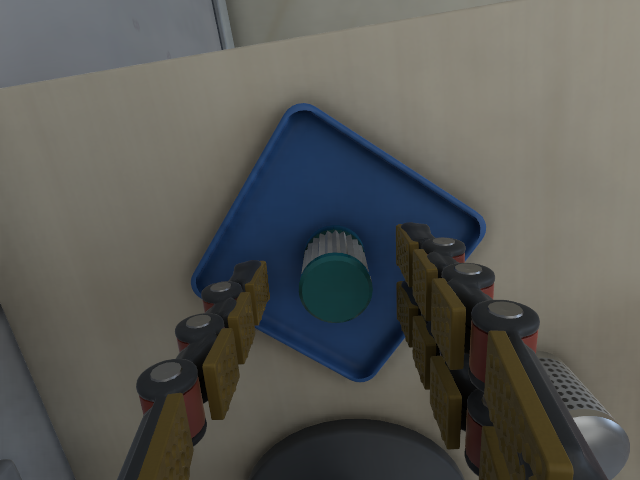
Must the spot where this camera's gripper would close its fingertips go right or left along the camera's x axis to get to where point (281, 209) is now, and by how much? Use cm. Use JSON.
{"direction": "left", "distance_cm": 2.4}

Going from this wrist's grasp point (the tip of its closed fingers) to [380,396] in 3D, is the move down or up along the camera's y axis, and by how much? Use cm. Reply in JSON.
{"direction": "down", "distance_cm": 6.9}

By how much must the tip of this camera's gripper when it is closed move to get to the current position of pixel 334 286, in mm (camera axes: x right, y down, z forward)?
(1, -3, 2)

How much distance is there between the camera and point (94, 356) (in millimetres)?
240

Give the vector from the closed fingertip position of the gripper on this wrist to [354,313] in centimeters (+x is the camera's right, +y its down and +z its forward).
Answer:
(0.9, 0.8, 0.6)

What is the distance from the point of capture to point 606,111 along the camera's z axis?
0.637 ft

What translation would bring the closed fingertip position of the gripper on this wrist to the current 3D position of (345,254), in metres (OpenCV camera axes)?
(0.005, -0.016, 0.002)

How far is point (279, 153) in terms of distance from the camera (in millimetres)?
199

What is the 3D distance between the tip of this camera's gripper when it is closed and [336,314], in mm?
11

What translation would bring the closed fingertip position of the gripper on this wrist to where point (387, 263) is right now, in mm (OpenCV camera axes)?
(29, -10, 48)

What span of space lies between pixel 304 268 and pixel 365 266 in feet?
0.084

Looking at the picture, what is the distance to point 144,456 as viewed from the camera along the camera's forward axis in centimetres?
8.3

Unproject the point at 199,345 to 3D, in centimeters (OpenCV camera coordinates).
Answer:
(-3.4, 3.0, 12.1)

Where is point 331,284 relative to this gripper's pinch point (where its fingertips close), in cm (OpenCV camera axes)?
(0.0, -0.4, 0.2)

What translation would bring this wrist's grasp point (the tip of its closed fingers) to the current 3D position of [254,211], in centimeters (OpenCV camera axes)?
(-3.7, -3.6, 4.0)

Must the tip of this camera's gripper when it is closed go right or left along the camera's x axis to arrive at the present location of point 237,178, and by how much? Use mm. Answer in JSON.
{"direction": "left", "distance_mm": 45}

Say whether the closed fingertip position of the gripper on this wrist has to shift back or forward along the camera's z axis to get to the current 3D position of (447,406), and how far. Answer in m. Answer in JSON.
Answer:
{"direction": "back", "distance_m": 0.053}

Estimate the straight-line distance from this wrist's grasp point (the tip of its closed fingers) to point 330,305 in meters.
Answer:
0.007

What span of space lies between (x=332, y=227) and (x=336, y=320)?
49 millimetres

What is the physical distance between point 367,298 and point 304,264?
33 millimetres
